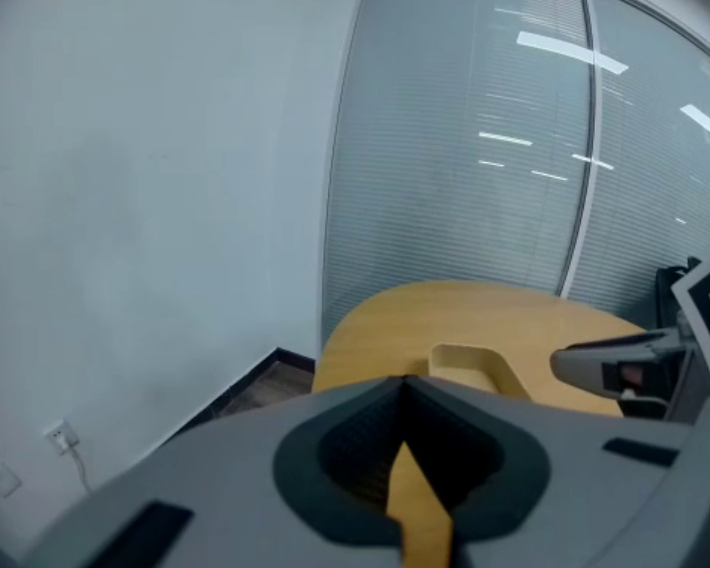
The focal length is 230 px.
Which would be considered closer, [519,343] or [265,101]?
[519,343]

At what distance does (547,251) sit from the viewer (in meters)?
0.661

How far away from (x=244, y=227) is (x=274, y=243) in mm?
187

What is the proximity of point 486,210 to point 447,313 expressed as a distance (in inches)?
18.85

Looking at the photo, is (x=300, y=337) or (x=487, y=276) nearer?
(x=487, y=276)

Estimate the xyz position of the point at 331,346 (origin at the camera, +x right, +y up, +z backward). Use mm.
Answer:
(-38, -101, -361)

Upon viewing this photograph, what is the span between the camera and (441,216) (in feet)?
2.532

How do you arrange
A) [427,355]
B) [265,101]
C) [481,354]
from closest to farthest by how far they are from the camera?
[481,354] → [427,355] → [265,101]

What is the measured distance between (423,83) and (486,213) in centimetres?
55.4

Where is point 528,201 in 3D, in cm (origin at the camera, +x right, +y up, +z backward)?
(62.0, 30.1, -63.7)

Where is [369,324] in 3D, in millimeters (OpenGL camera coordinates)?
(26, -78, -433)

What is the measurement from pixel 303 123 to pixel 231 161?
33.3 cm

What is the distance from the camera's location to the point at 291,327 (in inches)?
44.95

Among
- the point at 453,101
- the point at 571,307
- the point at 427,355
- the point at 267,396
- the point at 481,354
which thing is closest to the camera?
the point at 481,354

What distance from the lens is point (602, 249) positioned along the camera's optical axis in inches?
21.82

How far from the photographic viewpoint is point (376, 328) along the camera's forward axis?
42.2 centimetres

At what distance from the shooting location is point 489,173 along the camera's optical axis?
65.9cm

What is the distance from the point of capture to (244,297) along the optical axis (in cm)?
92.7

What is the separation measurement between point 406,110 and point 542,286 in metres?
0.879

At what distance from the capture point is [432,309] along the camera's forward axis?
51.2cm

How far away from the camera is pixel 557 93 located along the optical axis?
451mm

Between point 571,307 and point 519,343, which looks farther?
point 571,307

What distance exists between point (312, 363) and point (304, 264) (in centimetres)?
54.5
